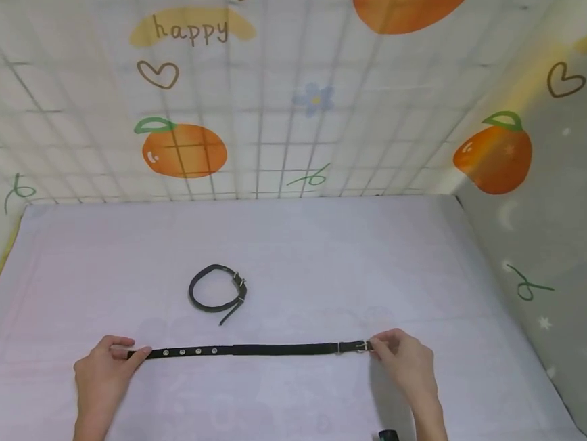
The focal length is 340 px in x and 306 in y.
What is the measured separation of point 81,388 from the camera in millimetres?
452

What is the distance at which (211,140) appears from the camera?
61.0 centimetres

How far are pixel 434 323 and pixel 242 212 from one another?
0.462m

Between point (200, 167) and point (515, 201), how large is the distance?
0.610 m

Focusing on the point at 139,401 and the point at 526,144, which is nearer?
the point at 139,401

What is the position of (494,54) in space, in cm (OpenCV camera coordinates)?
(29.4, -27.0, 52.4)

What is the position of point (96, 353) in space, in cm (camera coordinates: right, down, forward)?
(-29.7, 22.2, 48.0)

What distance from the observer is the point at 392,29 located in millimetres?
463

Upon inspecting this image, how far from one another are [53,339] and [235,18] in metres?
0.639

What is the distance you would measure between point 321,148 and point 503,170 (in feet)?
1.156

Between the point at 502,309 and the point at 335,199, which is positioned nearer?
the point at 502,309

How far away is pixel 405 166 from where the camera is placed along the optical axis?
2.462 feet

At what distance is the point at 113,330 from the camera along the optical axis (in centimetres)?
57.4

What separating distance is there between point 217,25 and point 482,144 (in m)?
0.552

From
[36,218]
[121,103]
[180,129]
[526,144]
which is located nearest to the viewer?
[121,103]

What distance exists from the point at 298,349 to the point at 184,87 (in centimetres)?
51.2

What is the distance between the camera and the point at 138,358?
1.728 ft

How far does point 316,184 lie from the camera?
0.761 metres

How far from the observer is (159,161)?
0.637 metres

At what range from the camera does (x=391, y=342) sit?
583mm

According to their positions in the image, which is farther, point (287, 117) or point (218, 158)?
point (218, 158)

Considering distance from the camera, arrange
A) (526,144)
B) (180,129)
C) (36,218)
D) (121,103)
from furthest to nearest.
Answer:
(36,218)
(526,144)
(180,129)
(121,103)

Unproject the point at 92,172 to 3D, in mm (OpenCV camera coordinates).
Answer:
(-412, -110, 657)
